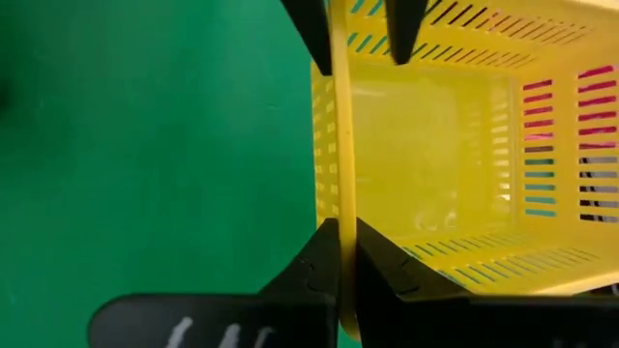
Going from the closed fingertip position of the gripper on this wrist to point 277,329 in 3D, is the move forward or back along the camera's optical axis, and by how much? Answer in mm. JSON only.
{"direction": "back", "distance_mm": 74}

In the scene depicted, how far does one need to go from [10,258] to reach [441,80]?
0.255m

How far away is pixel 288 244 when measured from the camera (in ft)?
0.695

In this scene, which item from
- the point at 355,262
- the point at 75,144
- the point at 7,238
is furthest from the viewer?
the point at 75,144

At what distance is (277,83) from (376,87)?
9.5 cm

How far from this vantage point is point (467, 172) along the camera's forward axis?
193mm

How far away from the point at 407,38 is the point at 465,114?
128 millimetres

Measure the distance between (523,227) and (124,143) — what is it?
0.257 metres

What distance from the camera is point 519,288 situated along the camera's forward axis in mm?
131

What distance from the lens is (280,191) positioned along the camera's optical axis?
219 mm

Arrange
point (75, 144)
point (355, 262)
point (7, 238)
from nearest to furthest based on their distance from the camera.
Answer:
point (355, 262) → point (7, 238) → point (75, 144)

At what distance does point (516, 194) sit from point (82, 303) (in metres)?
0.266

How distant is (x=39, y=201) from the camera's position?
169 millimetres

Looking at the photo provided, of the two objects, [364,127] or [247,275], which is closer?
[364,127]

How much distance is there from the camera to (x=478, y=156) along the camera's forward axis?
0.647 ft

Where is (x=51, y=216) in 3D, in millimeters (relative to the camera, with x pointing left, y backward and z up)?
(142, -170, -22)

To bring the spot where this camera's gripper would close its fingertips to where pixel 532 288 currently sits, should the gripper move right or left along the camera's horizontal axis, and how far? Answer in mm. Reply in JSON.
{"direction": "right", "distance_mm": 83}

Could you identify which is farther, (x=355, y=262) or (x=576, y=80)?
(x=576, y=80)

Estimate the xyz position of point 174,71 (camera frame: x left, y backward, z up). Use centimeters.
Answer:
(9.4, -21.3, 7.2)

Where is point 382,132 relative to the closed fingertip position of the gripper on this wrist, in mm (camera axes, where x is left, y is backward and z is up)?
(-29, -64, 42)

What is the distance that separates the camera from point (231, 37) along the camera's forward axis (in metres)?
0.235

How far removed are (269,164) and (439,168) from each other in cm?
11.1

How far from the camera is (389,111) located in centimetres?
17.5

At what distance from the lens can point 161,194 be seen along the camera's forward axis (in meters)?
0.192

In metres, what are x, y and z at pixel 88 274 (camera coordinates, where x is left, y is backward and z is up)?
(0.122, -0.169, -0.054)

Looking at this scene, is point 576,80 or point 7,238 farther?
point 576,80

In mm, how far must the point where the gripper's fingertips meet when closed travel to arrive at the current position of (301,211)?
113
